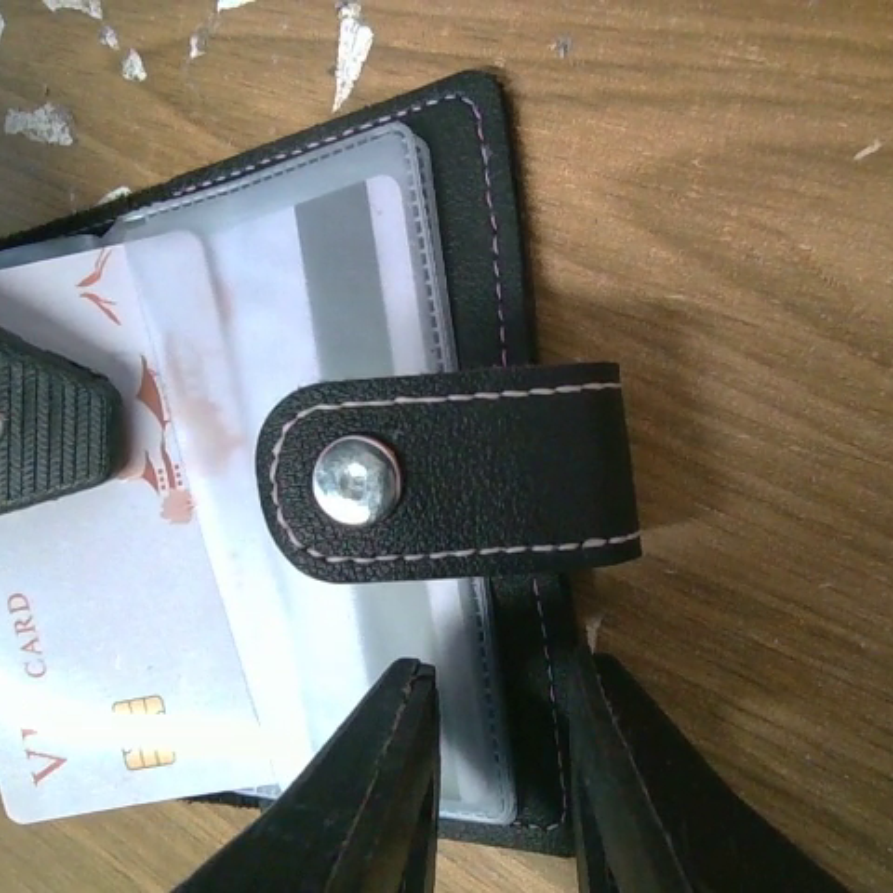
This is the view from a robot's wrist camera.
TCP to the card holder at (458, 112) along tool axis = 0.032 m
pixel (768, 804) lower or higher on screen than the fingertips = lower
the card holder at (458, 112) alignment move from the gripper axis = left 0.006 m, up 0.069 m
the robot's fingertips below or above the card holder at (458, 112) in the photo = below
